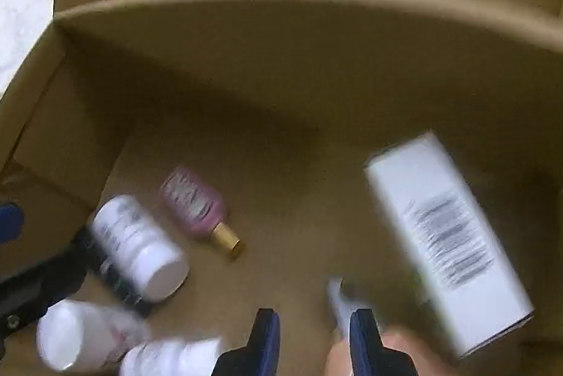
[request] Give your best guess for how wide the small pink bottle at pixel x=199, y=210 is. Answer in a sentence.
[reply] The breadth of the small pink bottle at pixel x=199, y=210 is about 27 mm.
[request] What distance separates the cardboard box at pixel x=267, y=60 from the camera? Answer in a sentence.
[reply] The camera sees the cardboard box at pixel x=267, y=60 at a depth of 155 mm.
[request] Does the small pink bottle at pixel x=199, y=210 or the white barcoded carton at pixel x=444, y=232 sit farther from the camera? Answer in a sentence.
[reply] In this photo, of the small pink bottle at pixel x=199, y=210 and the white barcoded carton at pixel x=444, y=232, the more distant one is the small pink bottle.
